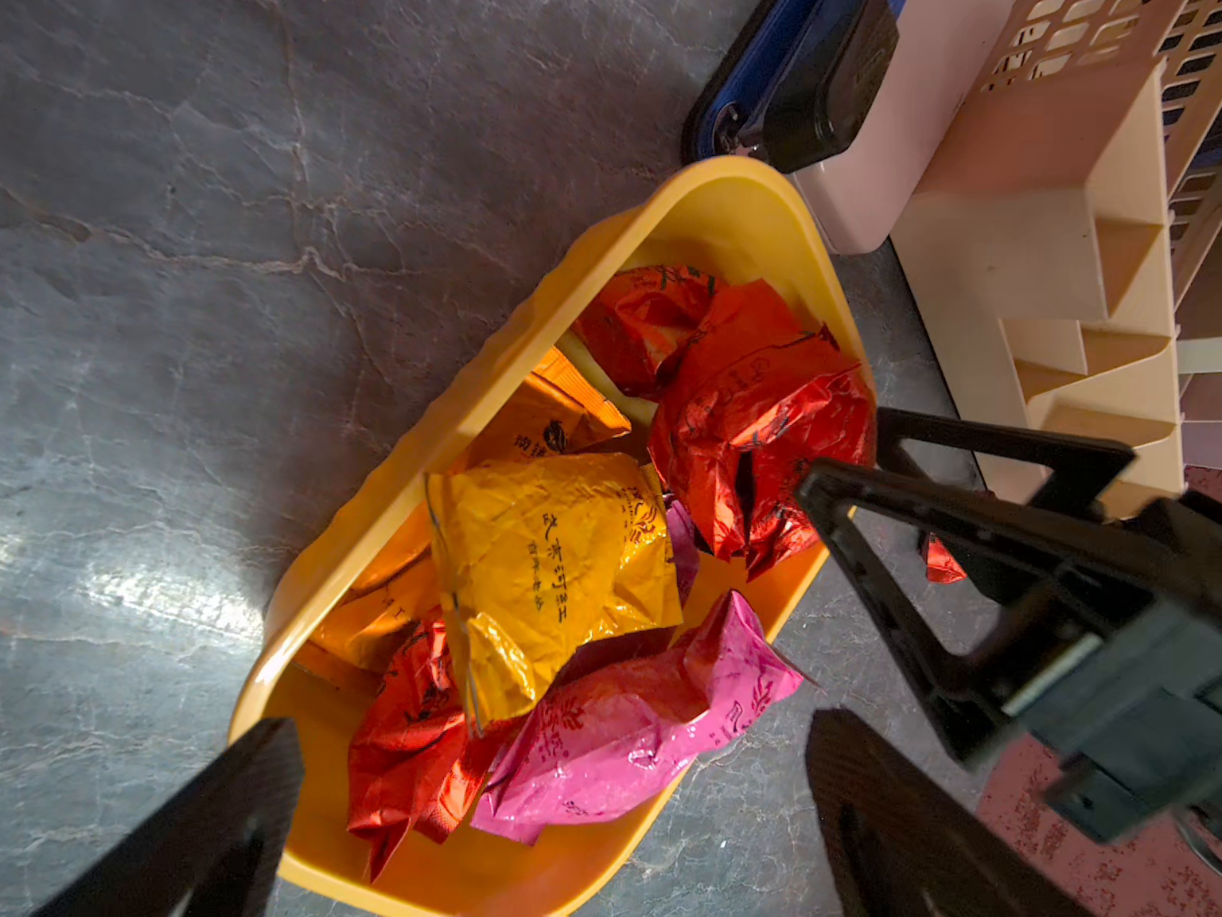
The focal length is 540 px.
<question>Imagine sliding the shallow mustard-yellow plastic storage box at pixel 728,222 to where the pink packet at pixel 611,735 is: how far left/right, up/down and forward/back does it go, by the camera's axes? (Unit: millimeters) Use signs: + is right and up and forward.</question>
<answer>[-45, -161, -23]</answer>
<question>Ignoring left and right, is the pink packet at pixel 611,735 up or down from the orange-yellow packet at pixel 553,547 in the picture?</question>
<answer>down</answer>
